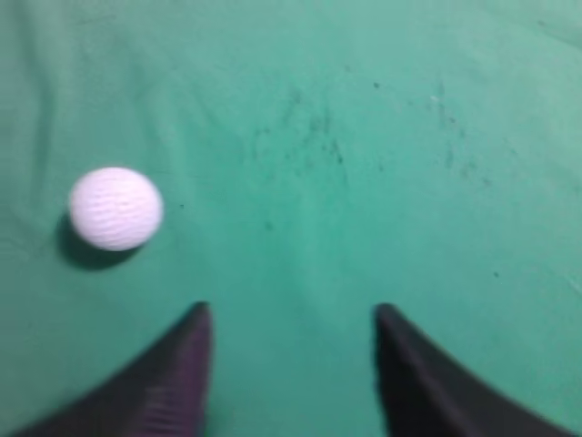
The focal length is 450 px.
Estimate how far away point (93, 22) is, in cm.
24.9
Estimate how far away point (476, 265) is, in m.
0.24
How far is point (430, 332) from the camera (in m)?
0.23
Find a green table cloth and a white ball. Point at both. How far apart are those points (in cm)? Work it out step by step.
Green table cloth: at (348, 157), depth ~ 24.1 cm
White ball: at (115, 205), depth ~ 20.3 cm
Offset across the image ~ 11.3 cm
Depth offset = 24.1 - 20.3 = 3.8 cm
Distance = sqrt(offset across the image**2 + depth offset**2) = sqrt(11.3**2 + 3.8**2) = 11.9 cm
